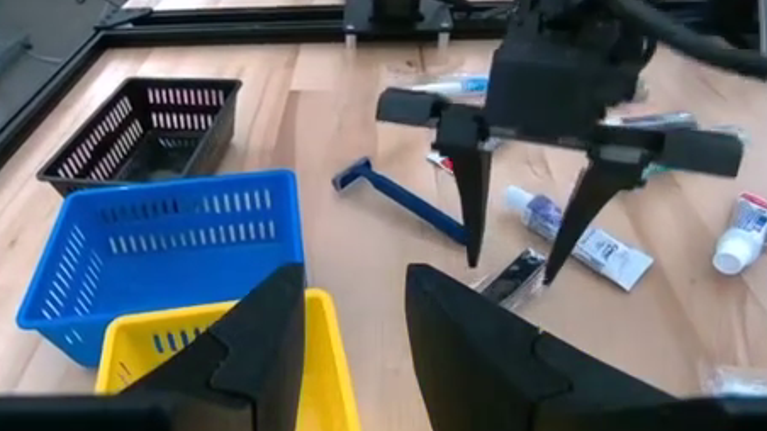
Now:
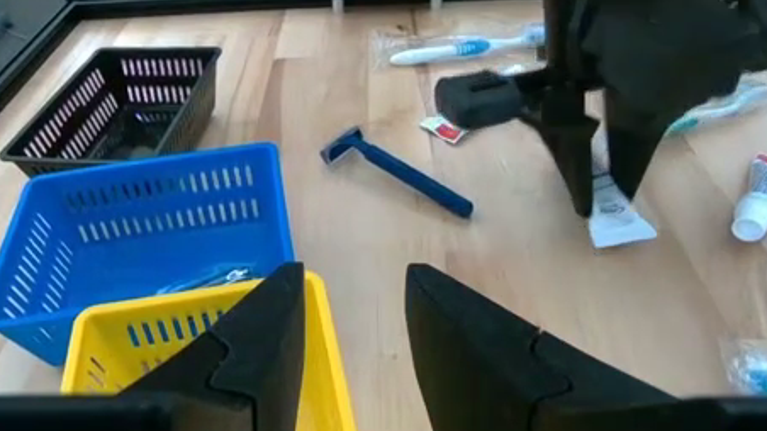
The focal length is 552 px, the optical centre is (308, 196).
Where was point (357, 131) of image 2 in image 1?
[366, 161]
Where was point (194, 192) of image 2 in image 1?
[216, 212]
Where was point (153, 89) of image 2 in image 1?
[176, 116]
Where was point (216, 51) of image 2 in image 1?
[237, 83]
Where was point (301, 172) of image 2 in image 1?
[314, 198]
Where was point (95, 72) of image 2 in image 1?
[124, 99]
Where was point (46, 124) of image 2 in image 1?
[78, 147]
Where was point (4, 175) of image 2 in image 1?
[36, 193]
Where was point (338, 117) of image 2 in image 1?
[349, 148]
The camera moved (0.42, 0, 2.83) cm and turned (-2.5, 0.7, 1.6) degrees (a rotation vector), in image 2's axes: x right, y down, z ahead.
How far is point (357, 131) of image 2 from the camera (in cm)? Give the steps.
Same point in image 1: (366, 161)
Lens distortion: small
Without the rotation = (366, 161) rotated by (2.5, -0.7, -1.6) degrees = (358, 135)
Disparity in y = 135 - 131 = 4 px, too small to triangulate
Depth by eye ≈ 40.7 cm
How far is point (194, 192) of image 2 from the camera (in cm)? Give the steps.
Same point in image 1: (216, 212)
Lens distortion: small
Without the rotation = (216, 212) rotated by (2.5, -0.7, -1.6) degrees = (209, 191)
Disparity in x = 209 - 194 = 15 px
Pixels from centre = 209 - 308 = -99 px
Depth = (focal length * move right - pixels from centre * move ahead) / disparity = (552 * 0.42 - (-99) * 2.83) / 15 = (231.84 - (-280.17)) / 15 = 512.01 / 15 = 34.1 cm
